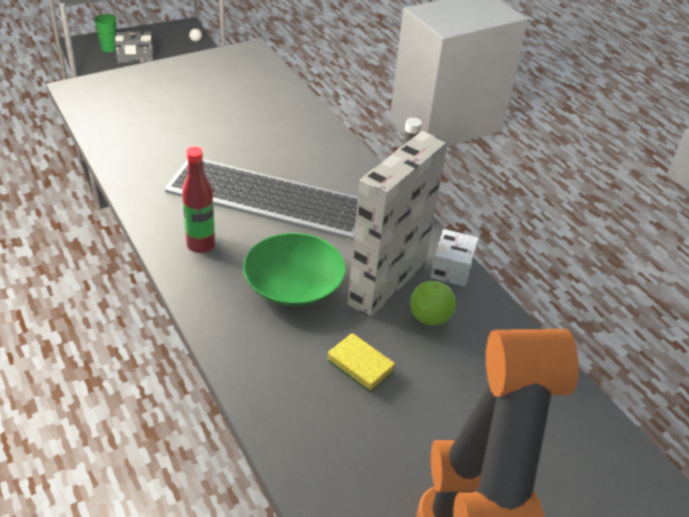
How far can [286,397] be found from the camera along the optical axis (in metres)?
1.40

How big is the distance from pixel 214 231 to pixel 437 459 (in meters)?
0.73

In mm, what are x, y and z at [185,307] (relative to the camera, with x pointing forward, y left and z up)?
(1543, 301, -93)

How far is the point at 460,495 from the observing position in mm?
836

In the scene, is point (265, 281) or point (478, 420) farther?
point (265, 281)

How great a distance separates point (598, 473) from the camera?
4.387 ft

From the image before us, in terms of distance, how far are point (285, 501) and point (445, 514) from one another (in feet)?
0.80

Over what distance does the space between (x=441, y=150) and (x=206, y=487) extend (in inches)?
47.25

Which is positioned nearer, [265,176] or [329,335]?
[329,335]

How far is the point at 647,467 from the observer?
135.2 centimetres

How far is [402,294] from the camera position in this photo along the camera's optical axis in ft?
5.28

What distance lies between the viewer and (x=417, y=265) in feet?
5.38

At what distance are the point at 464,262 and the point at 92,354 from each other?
136.8 cm

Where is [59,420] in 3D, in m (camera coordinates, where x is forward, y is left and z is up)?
(2.298, 0.808, -0.460)

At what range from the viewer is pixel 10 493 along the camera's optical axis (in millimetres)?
2120

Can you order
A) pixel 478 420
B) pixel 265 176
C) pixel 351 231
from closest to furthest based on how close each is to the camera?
pixel 478 420 → pixel 351 231 → pixel 265 176

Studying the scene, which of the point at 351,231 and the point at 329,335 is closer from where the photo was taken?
the point at 329,335

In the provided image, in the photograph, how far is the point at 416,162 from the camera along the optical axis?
142.3 cm

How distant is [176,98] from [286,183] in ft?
1.52

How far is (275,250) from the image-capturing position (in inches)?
64.74

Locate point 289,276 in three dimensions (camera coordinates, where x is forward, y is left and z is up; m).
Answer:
(1.619, 0.110, -0.035)

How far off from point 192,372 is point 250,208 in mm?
879

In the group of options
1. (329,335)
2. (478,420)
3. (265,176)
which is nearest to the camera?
(478,420)
